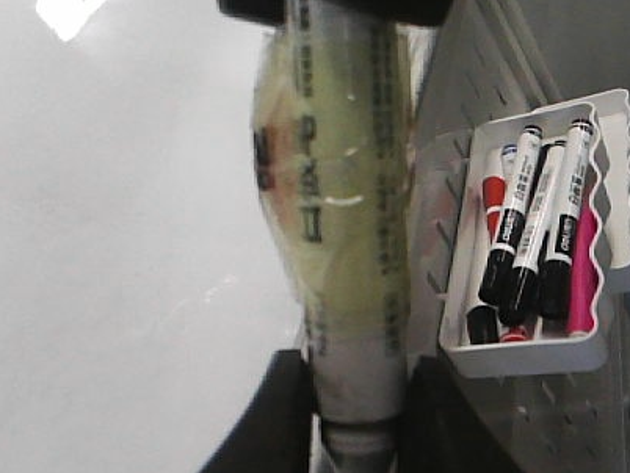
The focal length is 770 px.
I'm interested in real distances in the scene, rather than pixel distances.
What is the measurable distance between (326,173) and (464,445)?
0.116 ft

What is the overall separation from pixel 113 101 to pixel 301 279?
0.215 meters

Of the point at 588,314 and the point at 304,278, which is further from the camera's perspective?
the point at 588,314

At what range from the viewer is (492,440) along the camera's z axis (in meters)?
0.089

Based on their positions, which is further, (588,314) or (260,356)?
(588,314)

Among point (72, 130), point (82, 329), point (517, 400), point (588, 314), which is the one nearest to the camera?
point (82, 329)

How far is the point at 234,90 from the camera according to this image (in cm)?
31.7

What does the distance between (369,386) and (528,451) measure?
0.437 meters

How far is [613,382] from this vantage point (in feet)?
2.238

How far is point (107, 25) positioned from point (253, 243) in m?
0.118

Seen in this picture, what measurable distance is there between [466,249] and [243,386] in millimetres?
256

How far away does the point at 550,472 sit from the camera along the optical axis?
52.9cm

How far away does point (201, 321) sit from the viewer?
0.250 meters

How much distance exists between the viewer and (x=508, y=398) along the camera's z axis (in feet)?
1.622

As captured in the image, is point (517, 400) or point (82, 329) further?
point (517, 400)

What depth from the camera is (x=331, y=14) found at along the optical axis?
0.286 feet

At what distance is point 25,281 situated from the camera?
9.51 inches

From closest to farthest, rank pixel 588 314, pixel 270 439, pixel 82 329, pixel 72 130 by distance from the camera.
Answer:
pixel 270 439, pixel 82 329, pixel 72 130, pixel 588 314

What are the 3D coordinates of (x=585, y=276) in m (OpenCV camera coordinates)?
(0.145, 0.021, 0.410)

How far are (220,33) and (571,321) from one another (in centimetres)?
22.9

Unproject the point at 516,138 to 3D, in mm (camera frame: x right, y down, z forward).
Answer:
(139, -68, 524)

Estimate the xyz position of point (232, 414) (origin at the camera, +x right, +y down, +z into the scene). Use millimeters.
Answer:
(-24, 52, 234)

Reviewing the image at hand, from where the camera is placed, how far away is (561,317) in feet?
1.336
